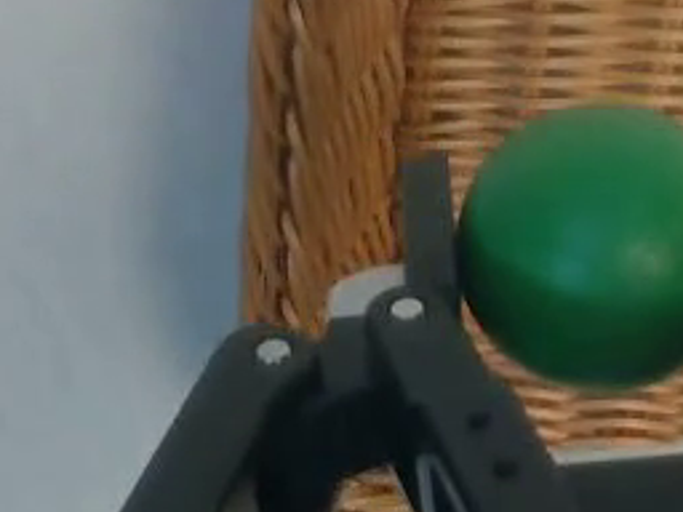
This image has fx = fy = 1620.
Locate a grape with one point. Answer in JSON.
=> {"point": null}
Locate a green ball and estimate the distance from the camera (cm). Answer in JSON.
=> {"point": [598, 241], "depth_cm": 19.5}
